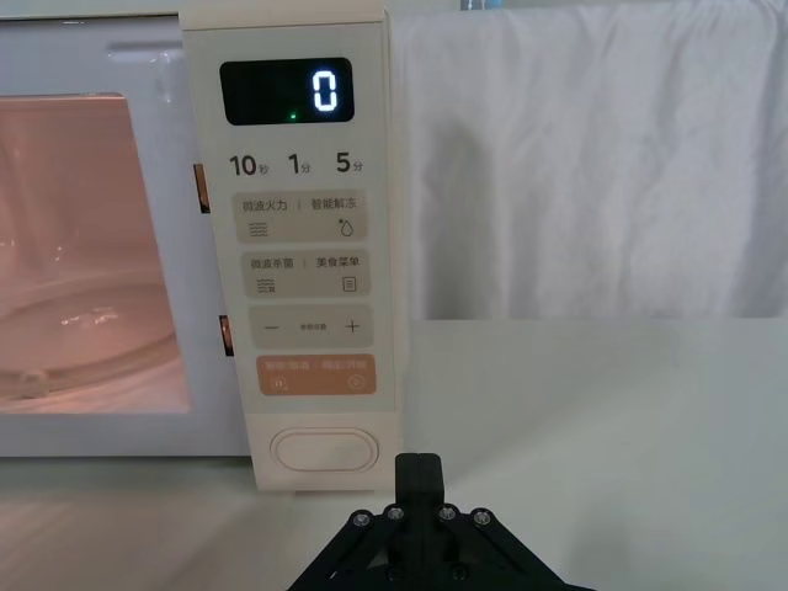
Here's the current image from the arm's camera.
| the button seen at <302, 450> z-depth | 0.258m |
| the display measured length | 0.052m |
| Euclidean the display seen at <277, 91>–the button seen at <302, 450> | 0.176m |
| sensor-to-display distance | 0.192m |
